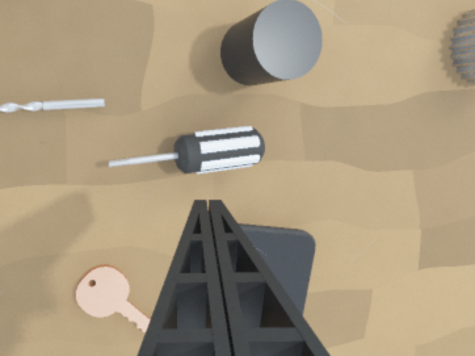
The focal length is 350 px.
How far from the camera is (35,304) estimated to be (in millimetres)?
170

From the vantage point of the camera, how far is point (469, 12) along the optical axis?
259 mm

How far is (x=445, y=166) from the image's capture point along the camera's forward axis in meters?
0.275

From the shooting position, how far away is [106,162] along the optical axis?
0.564ft

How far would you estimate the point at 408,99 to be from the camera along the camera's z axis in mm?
250

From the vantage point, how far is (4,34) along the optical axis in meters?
0.140

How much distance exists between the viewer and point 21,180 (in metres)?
0.156
